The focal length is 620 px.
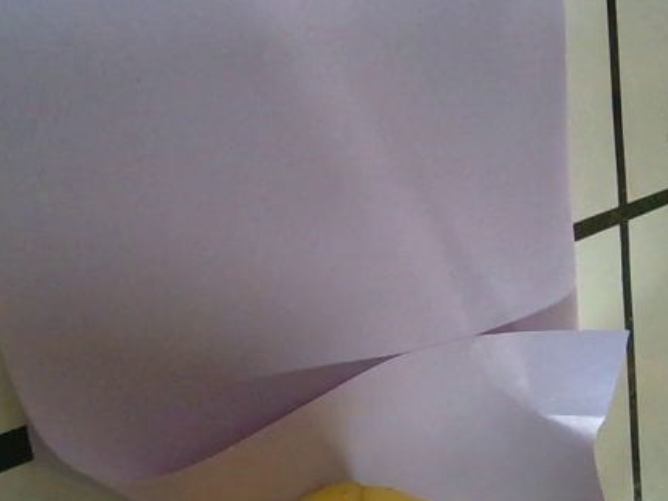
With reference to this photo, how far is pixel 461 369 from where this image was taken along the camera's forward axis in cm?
10.6

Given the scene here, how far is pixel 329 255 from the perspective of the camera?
89 millimetres

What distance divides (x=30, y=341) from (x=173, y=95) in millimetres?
32

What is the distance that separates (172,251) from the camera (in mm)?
75

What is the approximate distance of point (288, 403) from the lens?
8.5cm

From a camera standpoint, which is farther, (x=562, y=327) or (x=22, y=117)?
(x=562, y=327)

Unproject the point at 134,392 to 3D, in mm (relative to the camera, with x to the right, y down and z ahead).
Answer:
(-23, 17, 72)

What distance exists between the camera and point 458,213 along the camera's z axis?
106 millimetres

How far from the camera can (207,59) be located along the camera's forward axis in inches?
3.02

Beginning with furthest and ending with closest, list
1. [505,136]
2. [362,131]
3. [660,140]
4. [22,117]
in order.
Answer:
[660,140] → [505,136] → [362,131] → [22,117]

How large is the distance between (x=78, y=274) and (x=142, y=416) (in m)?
0.018

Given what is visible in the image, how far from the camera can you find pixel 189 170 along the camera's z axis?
0.076 metres

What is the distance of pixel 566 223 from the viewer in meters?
0.126

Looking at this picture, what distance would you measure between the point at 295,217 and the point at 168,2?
3.0cm

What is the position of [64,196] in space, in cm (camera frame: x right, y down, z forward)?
(-2.9, -0.6, 6.7)

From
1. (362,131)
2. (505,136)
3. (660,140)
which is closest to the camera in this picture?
(362,131)

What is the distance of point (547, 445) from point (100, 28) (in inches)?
4.29

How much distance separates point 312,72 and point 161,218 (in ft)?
0.098

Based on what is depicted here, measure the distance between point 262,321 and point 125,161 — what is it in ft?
0.088

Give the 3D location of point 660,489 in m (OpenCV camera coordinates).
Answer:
(0.089, 0.065, 0.161)

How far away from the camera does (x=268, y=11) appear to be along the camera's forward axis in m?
0.082

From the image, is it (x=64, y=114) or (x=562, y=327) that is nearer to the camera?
(x=64, y=114)

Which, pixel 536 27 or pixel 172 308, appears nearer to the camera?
pixel 172 308
